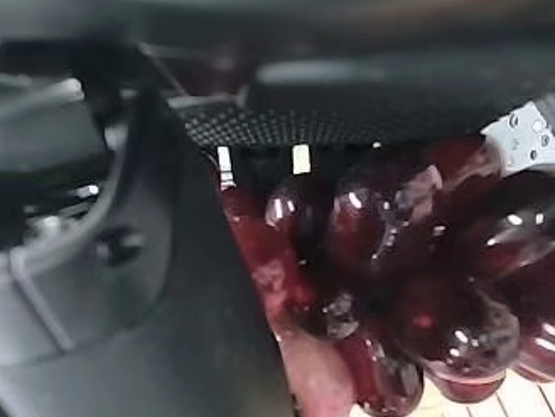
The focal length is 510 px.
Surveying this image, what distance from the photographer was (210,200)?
2.48 inches

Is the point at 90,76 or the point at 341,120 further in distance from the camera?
the point at 341,120

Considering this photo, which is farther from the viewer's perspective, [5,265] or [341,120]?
[341,120]

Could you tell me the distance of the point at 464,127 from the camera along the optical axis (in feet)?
0.277

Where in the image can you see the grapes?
[495, 286]

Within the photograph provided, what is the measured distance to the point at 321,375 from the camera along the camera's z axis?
9.5 centimetres

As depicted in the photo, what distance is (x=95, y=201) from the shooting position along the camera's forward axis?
0.178 ft

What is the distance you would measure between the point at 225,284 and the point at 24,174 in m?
0.025

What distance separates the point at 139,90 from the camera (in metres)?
0.057

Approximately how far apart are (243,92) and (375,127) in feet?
0.083

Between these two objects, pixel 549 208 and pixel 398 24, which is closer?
pixel 398 24

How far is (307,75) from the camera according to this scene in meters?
0.059

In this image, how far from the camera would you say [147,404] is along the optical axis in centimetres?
5.8

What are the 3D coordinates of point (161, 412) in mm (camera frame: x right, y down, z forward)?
(-14, 25, 59)

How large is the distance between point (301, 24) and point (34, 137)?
0.093 feet

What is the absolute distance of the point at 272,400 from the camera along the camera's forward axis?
0.072 metres

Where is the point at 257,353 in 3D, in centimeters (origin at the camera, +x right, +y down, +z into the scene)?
(-0.3, 2.0, 6.9)
